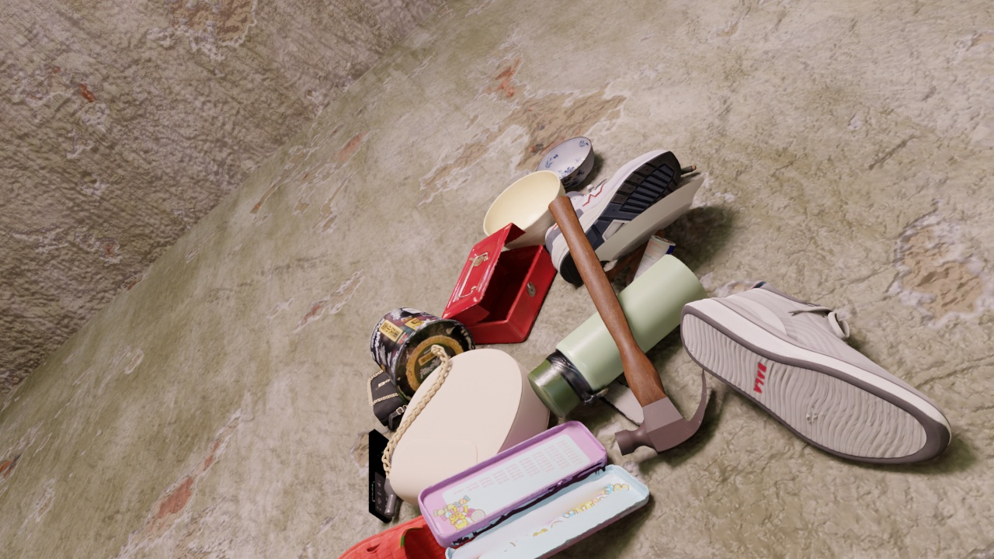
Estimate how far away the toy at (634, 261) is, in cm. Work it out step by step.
Edges: (607, 278), (665, 231)
Physical size parallel to the image plane: about 10.0 cm
Size in the image = sqrt((665 - 607)^2 + (278 - 231)^2) = 75 px
Focal length: about 710 px
Depth = focal length * physical size / size in the image = 710 * 10.0 / 75 = 94.7 cm
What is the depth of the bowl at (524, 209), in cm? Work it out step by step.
Edges: (544, 170), (507, 249)
Physical size parallel to the image plane: about 14.4 cm
Size in the image = sqrt((544 - 507)^2 + (249 - 170)^2) = 87 px
Depth = focal length * physical size / size in the image = 710 * 14.4 / 87 = 117.5 cm
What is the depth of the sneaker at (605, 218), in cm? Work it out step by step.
Edges: (672, 152), (556, 269)
Physical size parallel to the image plane: about 24.7 cm
Size in the image = sqrt((672 - 556)^2 + (269 - 152)^2) = 165 px
Depth = focal length * physical size / size in the image = 710 * 24.7 / 165 = 106.3 cm
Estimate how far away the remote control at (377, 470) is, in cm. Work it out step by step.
Edges: (380, 433), (381, 521)
Physical size parallel to the image plane: about 12.5 cm
Size in the image = sqrt((381 - 380)^2 + (521 - 433)^2) = 88 px
Depth = focal length * physical size / size in the image = 710 * 12.5 / 88 = 100.9 cm
